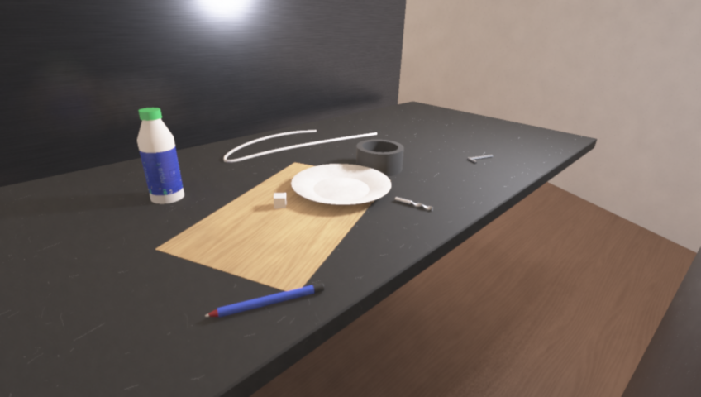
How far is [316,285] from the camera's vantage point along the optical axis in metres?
0.428

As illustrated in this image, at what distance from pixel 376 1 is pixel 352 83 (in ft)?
0.911

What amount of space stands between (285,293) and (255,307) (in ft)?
0.114

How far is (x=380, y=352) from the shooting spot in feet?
4.924

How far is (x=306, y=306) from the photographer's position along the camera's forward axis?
1.348 feet

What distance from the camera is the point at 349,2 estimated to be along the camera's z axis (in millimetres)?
1170

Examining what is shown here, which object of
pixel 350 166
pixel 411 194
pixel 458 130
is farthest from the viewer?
pixel 458 130

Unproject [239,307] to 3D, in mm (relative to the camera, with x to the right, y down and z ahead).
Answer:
(-119, 116, 395)

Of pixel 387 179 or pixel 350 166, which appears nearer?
pixel 387 179

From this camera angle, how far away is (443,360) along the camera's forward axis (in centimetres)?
147.7

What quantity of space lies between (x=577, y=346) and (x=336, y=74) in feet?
4.842

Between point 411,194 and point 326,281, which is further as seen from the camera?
point 411,194

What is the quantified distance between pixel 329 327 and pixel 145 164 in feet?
1.347

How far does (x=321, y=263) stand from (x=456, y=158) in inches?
20.00

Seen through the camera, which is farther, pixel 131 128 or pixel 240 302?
pixel 131 128

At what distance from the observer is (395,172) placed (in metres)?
0.758

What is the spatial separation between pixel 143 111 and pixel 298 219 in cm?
28.8

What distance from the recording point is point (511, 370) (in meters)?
1.440

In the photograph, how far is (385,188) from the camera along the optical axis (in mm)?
658

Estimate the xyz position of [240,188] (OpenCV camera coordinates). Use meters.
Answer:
(-0.201, -0.017, 0.680)

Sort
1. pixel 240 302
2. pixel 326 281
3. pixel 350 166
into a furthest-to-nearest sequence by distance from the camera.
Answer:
1. pixel 350 166
2. pixel 326 281
3. pixel 240 302

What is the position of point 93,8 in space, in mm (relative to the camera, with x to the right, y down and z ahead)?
(-508, -375, 733)

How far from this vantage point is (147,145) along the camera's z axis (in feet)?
1.884
